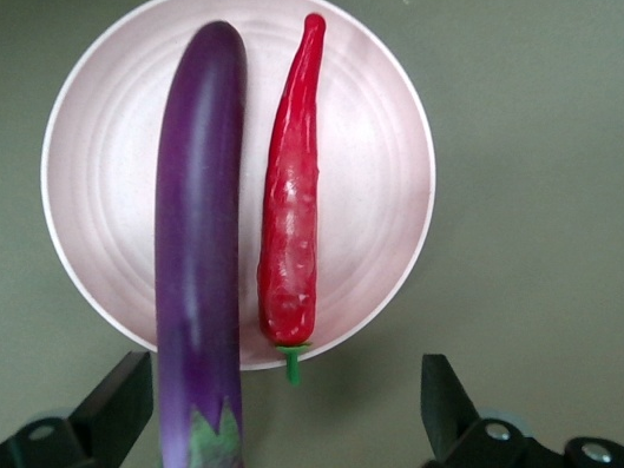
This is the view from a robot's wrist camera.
**Question:** Which way, and how far, should the hand shift sideways to be centered on the pink plate seen at (103, 131)?
**Answer:** Left: 10.0 cm.

**Question:** Estimate the distance between the fingertips and the eggplant seen at (202, 123).
**Answer:** Around 10.5 cm.

**Question:** Along the approach direction, how far must the gripper still advance to reach the pink plate seen at (103, 131)?
**Answer:** Around 7.7 cm.

**Question:** What is the Euclidean distance from the gripper fingertips to the red chili pepper seen at (288, 219)?
**Answer:** Around 7.9 cm.

**Question:** How far is the pink plate seen at (103, 131) from the tool's pointing line, up or down, in the wrist camera image?
**Answer:** Up: 8.6 cm.

